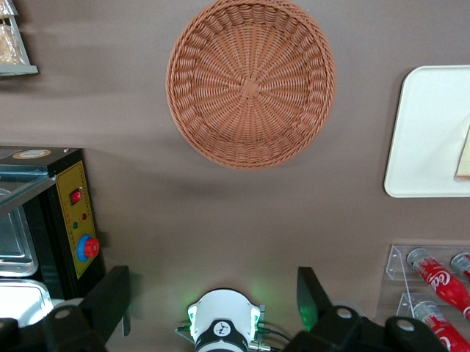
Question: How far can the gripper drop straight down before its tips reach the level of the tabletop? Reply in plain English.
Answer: The drop is 44.0cm.

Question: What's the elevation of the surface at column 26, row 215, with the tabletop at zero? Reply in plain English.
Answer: It's 13.1cm up.

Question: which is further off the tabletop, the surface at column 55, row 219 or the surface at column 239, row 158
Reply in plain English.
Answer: It's the surface at column 55, row 219.

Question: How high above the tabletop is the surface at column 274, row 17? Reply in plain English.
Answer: Its height is 3.4cm.

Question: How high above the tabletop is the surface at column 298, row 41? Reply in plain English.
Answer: Its height is 2.5cm.

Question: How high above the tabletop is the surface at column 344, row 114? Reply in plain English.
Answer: It's 0.0cm up.

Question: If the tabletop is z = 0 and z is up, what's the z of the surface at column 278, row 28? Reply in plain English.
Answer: It's 1.8cm up.

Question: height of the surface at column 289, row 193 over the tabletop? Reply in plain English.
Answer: It's 0.0cm up.

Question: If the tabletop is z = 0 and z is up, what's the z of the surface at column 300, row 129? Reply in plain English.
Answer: It's 3.2cm up.

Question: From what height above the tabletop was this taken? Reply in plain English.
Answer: The camera is at 57.3cm.

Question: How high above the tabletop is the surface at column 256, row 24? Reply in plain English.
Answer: It's 1.6cm up.

